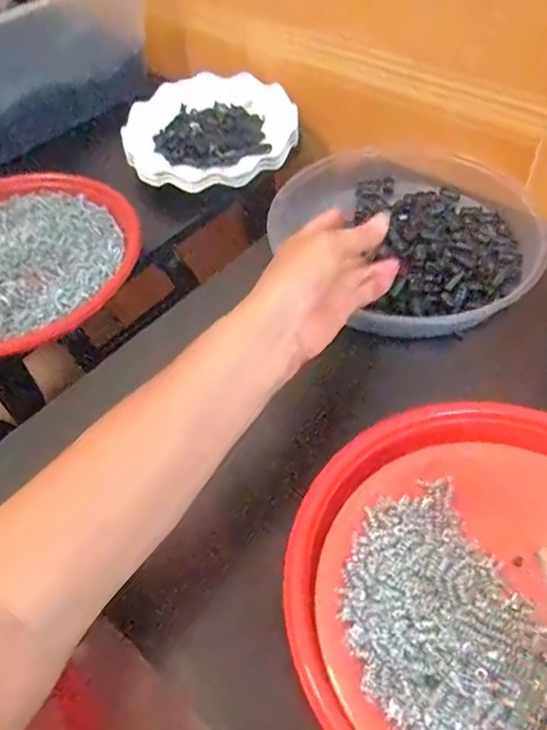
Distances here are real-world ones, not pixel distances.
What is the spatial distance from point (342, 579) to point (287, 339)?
0.139m

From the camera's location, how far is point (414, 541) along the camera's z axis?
13.59 inches

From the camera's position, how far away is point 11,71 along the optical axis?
0.651 meters

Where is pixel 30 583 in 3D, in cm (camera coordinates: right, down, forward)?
(-11.1, 9.9, 26.7)

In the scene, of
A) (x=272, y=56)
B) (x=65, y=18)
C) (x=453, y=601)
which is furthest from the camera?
(x=272, y=56)

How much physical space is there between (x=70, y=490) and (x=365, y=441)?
7.44 inches

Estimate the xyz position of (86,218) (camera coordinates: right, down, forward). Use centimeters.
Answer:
(-18.8, -14.8, 58.9)

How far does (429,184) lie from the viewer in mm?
593

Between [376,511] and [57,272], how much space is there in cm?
37.3

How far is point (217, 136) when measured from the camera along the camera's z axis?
0.647 metres

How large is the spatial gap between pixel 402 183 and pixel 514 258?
14.1cm

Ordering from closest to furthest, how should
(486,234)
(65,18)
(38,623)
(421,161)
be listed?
1. (38,623)
2. (486,234)
3. (421,161)
4. (65,18)

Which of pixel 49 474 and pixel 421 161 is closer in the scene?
pixel 49 474

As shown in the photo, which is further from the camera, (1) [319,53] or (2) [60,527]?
(1) [319,53]

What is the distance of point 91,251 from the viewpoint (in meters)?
0.557

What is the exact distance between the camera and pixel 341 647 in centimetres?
30.7

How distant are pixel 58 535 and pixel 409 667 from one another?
0.190 meters

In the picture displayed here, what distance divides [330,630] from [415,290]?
0.889ft

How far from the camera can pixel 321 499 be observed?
1.184 feet

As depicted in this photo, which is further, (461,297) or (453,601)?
(461,297)

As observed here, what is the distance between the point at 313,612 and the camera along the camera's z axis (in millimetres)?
317

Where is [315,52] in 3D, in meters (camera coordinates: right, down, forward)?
(0.056, -0.419, 0.787)

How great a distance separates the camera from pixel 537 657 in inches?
11.90
